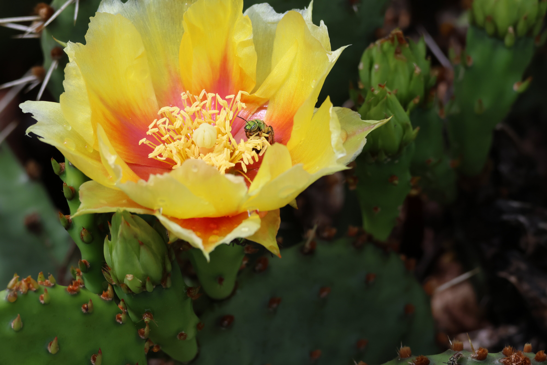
(1) Ignore everything else; how wide is the green stem segment at (x=83, y=227), in cm? Return JSON.
Solution: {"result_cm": 0.9}
(2) Does the yellow flower petal at (x=118, y=83) fit in 3.1 cm of space side to side? Return JSON.
Solution: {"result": true}
(3) Depth reading at the stamen cluster at (x=190, y=142), in cm? Return JSON.
Solution: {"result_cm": 18.2}
(4) how wide would u say the green flower bud at (x=135, y=253) is
Measure in cm. Return JSON.
Solution: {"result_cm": 1.2}
